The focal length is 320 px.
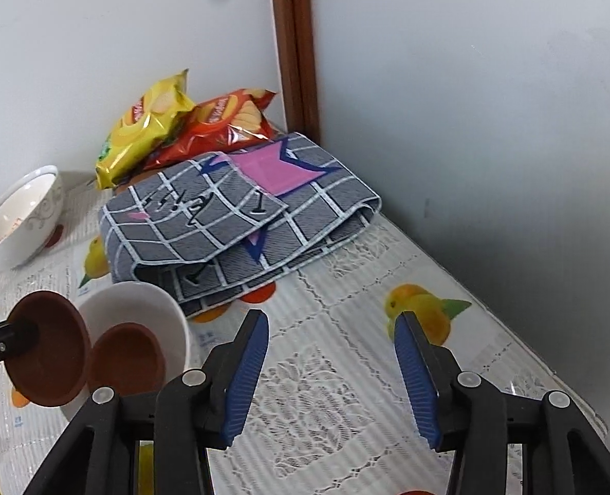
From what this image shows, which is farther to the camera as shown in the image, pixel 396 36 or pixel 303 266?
pixel 396 36

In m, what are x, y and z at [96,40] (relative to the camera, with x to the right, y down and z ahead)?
(-0.338, -0.318, 0.337)

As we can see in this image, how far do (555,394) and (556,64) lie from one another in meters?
0.270

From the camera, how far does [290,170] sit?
327 millimetres

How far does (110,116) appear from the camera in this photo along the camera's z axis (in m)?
0.428

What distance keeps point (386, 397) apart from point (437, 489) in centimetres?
7.9

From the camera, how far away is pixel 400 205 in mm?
481

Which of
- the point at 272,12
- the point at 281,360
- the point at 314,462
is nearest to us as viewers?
the point at 314,462

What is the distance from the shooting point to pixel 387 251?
0.950 ft

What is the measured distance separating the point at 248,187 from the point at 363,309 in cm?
16.6

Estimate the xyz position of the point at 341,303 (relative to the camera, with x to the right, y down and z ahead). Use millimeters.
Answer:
(30, 46, 258)

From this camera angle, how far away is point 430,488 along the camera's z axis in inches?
5.87

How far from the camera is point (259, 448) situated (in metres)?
0.182

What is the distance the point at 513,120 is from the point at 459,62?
0.086 m

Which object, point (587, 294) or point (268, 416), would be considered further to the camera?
point (587, 294)

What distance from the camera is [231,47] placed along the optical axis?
0.466 m

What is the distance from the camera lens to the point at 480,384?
0.224ft
